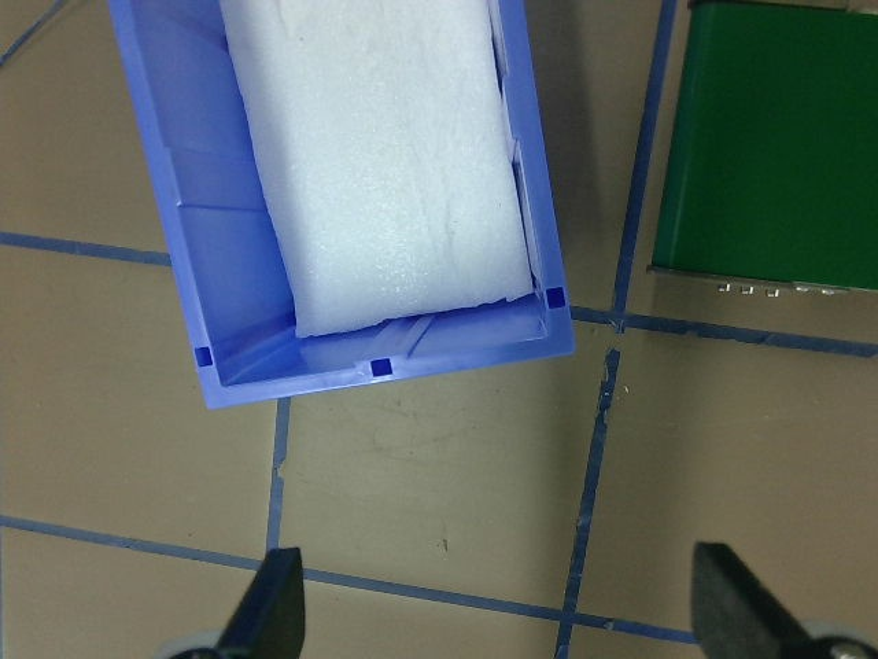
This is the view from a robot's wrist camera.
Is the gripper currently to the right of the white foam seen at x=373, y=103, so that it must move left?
Yes
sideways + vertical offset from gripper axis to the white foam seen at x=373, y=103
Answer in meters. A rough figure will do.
Left: 0.06 meters; up: 0.18 meters
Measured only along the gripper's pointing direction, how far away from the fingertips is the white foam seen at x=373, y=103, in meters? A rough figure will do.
About 0.28 meters
